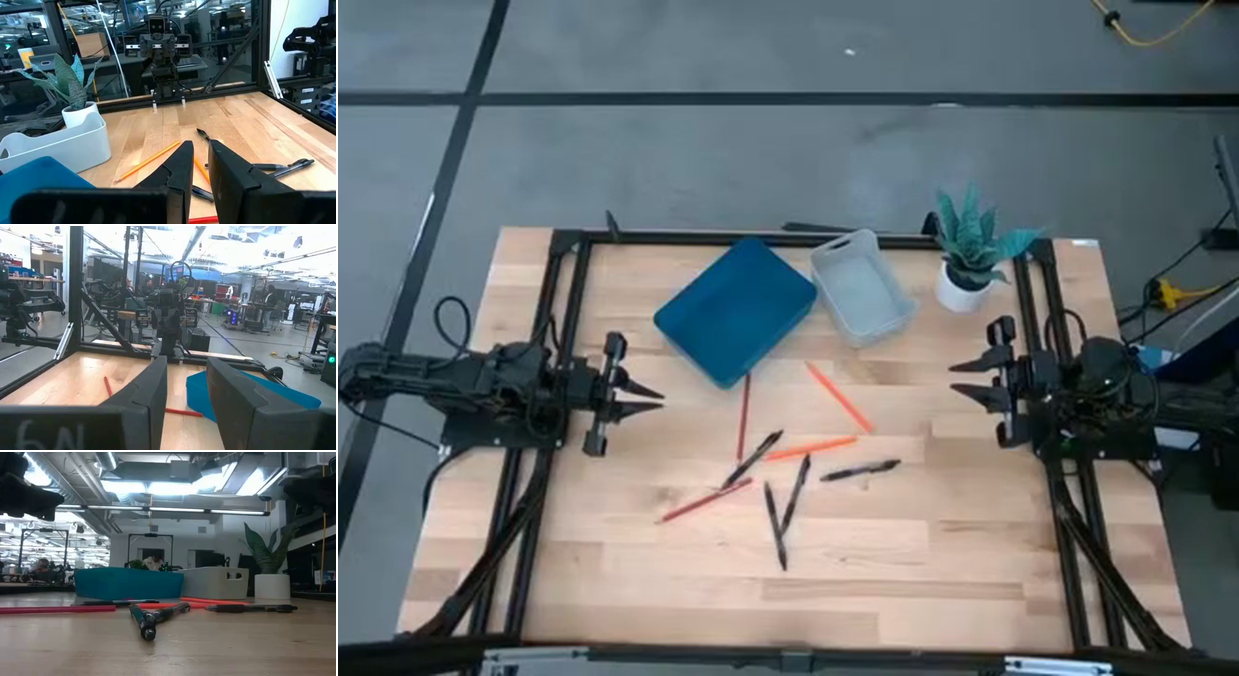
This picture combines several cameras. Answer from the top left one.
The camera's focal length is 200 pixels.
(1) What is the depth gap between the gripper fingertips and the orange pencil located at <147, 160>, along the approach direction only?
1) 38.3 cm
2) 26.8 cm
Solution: 2)
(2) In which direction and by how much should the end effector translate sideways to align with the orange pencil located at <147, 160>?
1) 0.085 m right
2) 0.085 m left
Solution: 2)
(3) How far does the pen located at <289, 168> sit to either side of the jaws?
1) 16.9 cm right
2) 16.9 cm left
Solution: 1)
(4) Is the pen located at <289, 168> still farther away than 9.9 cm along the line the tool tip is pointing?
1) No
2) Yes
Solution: 2)
